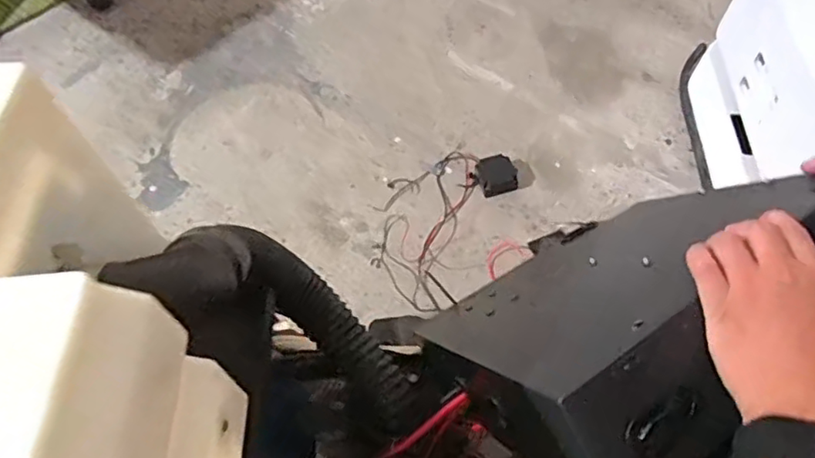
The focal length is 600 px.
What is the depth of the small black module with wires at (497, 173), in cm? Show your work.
Edge pixels: (474, 181), (517, 169)
Physical size ≈ 7.2 cm
Apparent size = √((517 - 474)² + (181 - 169)²) = 45 px
Depth = focal length × physical size / apparent size = 600 × 7.2 / 45 = 96.0 cm
